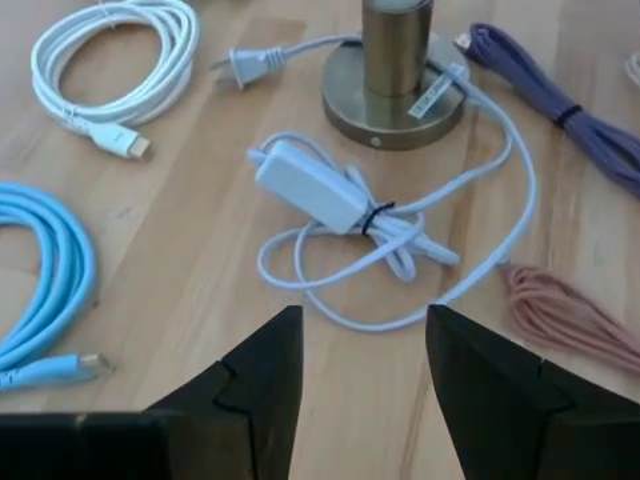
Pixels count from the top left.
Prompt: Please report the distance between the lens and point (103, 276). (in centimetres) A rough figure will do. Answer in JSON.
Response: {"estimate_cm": 26}

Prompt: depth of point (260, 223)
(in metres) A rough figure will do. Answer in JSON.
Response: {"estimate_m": 0.27}

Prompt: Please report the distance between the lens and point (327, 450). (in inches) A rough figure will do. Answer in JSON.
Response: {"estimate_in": 8}

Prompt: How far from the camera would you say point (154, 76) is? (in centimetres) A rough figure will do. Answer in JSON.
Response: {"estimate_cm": 31}

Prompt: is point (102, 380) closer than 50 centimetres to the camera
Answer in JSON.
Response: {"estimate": true}

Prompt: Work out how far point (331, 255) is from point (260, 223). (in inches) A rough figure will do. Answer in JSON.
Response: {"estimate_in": 2}

